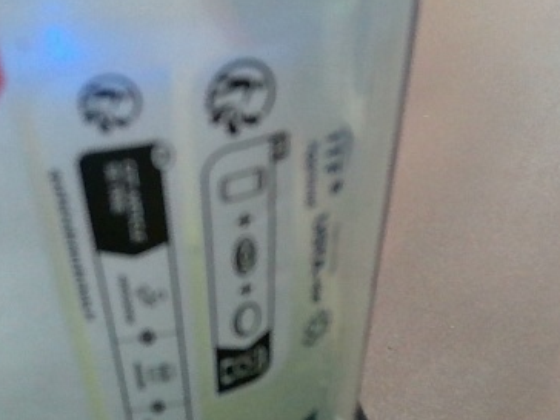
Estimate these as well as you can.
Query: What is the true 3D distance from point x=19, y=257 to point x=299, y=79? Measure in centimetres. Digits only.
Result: 3.9
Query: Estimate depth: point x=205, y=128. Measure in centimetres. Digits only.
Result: 6.6
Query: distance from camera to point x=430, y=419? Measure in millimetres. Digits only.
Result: 237
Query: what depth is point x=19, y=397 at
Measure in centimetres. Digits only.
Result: 7.8
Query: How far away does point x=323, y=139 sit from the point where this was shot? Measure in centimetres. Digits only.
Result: 7.3
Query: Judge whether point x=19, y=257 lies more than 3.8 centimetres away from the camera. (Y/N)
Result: Y.
